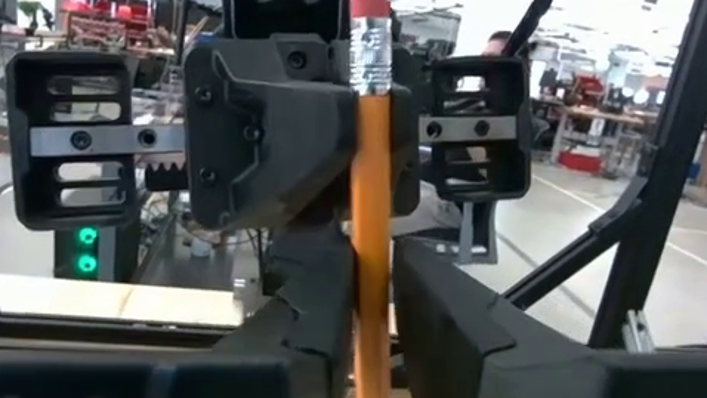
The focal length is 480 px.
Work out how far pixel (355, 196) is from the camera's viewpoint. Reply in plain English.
Roughly 3.7 in from the viewpoint.
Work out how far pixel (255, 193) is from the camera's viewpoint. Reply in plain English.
Roughly 5.1 in from the viewpoint.
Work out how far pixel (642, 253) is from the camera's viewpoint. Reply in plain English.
Roughly 20.8 in from the viewpoint.
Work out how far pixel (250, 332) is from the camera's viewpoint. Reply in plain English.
Roughly 2.5 in from the viewpoint.
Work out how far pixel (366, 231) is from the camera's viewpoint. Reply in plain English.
Roughly 3.7 in from the viewpoint.
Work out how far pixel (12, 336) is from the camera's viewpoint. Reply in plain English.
Roughly 19.0 in from the viewpoint.
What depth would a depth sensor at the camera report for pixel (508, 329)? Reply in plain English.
Close to 2.6 in.
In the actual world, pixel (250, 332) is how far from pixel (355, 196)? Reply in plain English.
Approximately 1.5 in.
